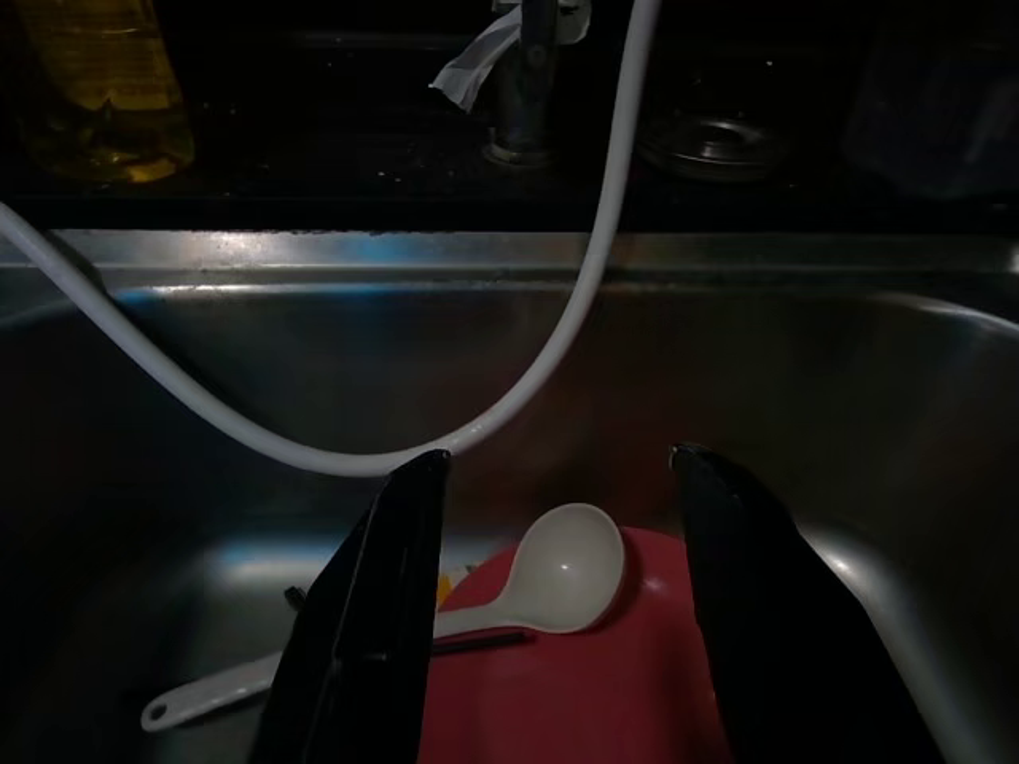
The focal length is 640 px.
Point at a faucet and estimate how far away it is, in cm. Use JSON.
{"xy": [526, 70], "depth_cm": 26.5}
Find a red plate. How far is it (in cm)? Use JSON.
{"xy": [613, 693], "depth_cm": 31.8}
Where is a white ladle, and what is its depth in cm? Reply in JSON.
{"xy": [564, 580], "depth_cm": 34.1}
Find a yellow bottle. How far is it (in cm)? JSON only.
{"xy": [86, 75], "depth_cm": 27.8}
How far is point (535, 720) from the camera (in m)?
0.31
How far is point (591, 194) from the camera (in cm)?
30.3
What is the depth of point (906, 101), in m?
0.31
